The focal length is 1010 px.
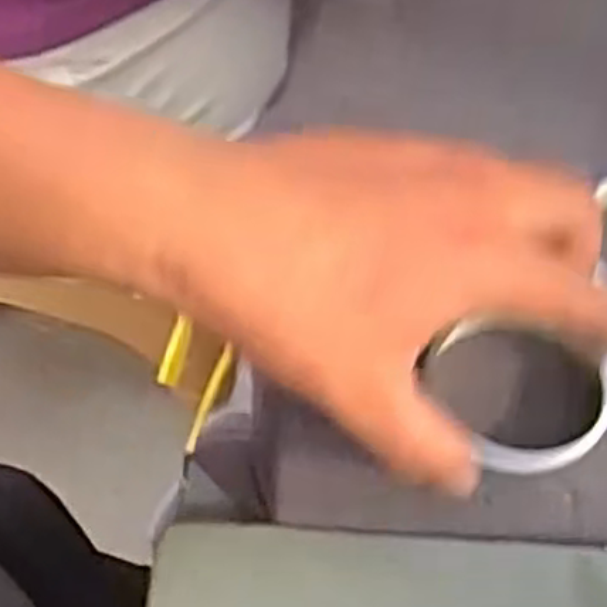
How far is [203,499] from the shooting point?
374 mm

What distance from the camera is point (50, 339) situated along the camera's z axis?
1141 millimetres

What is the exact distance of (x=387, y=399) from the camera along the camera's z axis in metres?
0.301

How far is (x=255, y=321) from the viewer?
0.945 feet

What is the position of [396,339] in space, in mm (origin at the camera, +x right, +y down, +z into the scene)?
(27, 11, 293)

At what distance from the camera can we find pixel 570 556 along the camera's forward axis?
1.079 ft

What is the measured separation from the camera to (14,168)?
29.7 centimetres

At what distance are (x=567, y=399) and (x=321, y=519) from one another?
99 millimetres

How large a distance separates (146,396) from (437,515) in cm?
84.1

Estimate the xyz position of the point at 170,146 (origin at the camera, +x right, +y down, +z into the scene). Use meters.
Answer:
(-0.037, -0.043, 0.293)

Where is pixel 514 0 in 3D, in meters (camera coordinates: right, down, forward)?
(0.090, -0.127, 0.441)

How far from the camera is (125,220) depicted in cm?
28.4

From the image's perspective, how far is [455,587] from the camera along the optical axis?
0.324 m

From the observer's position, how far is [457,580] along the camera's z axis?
1.068 ft
